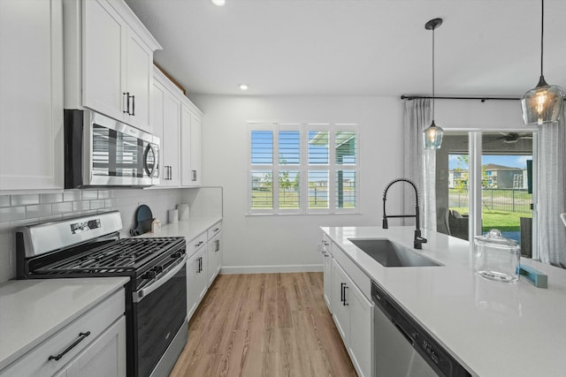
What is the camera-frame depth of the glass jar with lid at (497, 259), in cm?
124.6
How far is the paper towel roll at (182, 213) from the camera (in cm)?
367.7
